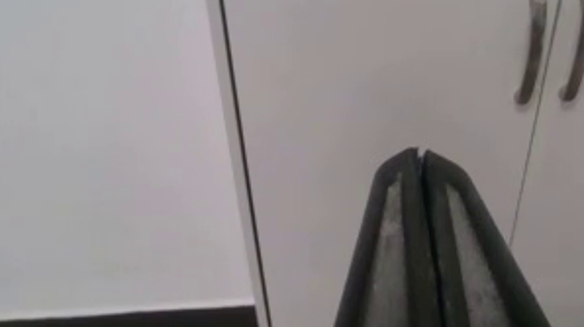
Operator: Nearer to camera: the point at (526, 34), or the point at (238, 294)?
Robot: the point at (526, 34)
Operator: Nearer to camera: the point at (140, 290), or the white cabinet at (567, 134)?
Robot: the white cabinet at (567, 134)
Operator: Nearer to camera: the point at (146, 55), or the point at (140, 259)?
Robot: the point at (146, 55)
